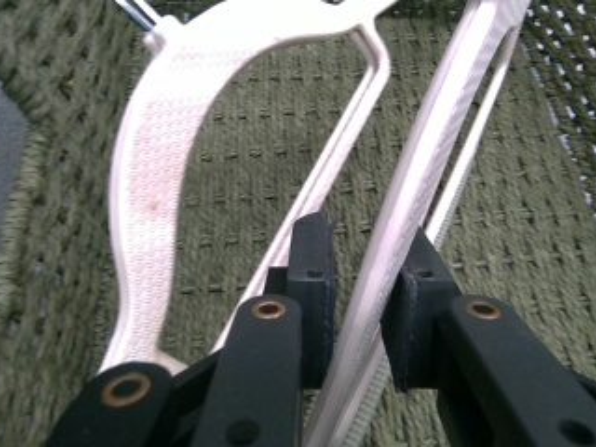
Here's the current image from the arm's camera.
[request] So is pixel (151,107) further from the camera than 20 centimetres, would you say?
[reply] No
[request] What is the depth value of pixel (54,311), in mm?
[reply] Approximately 142 millimetres
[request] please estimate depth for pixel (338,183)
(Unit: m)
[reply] Approximately 0.214 metres
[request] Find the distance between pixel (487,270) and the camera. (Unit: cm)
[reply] Approximately 19.5 centimetres
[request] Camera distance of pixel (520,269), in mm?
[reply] Approximately 196 millimetres
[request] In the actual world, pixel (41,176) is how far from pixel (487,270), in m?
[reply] Approximately 0.192 metres
